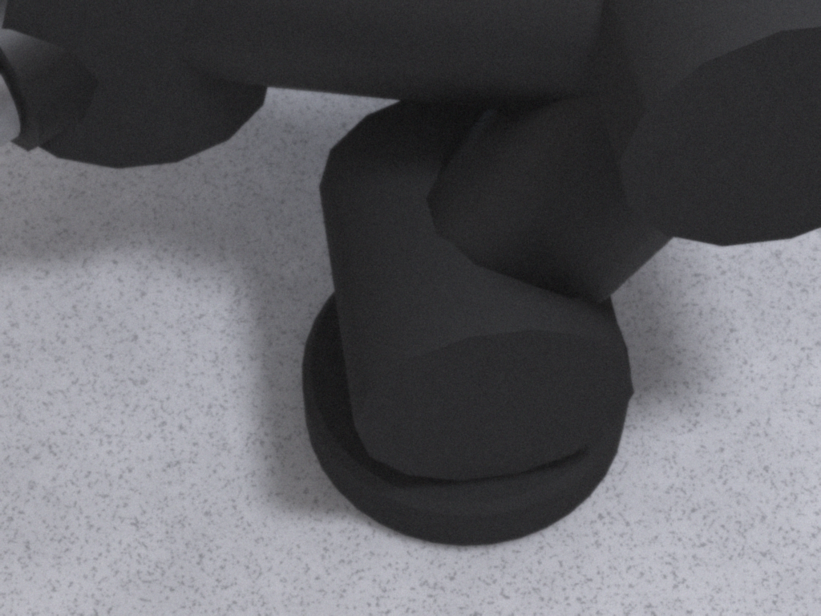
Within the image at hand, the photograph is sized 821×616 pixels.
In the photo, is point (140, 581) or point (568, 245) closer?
point (568, 245)

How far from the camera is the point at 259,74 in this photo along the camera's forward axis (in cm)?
62.8

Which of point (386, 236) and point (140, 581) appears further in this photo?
point (140, 581)

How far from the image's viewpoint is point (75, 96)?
0.634 m

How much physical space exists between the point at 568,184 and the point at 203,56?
0.477 ft

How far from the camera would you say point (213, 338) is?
2.544 ft

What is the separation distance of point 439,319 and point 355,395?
0.168 ft

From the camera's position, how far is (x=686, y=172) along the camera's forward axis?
0.543 metres

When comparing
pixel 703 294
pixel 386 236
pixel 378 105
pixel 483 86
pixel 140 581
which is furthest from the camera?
pixel 378 105

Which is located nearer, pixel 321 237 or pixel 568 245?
pixel 568 245

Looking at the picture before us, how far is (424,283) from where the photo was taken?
2.043 ft

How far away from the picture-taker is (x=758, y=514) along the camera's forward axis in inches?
28.55

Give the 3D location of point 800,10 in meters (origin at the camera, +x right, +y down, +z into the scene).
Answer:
(0.113, -0.086, 0.499)

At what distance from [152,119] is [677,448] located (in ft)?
0.873

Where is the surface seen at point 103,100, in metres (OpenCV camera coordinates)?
(-0.116, -0.078, 0.647)

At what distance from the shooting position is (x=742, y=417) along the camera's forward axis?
2.468ft

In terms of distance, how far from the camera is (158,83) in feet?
2.111

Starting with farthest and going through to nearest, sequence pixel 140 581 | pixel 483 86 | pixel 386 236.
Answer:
pixel 140 581
pixel 386 236
pixel 483 86

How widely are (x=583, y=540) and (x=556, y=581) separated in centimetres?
2.2

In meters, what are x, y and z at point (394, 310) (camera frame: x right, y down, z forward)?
(-0.006, 0.001, 0.624)

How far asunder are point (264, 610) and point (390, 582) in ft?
0.173

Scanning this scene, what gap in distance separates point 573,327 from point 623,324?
0.170 meters

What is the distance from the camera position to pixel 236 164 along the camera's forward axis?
0.833 meters
